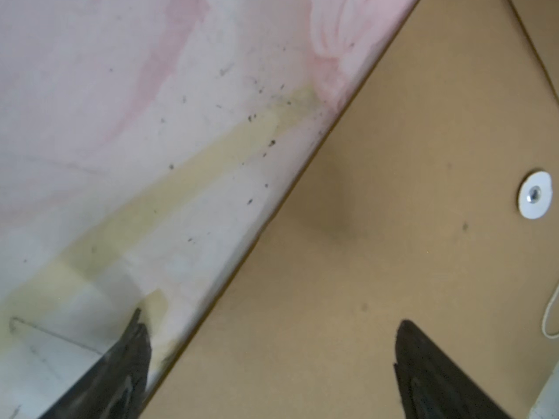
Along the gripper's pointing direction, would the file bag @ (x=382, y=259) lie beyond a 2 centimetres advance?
Yes

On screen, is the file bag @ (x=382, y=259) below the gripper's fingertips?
No

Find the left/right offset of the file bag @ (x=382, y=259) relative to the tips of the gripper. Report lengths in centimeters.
4.7 to the right

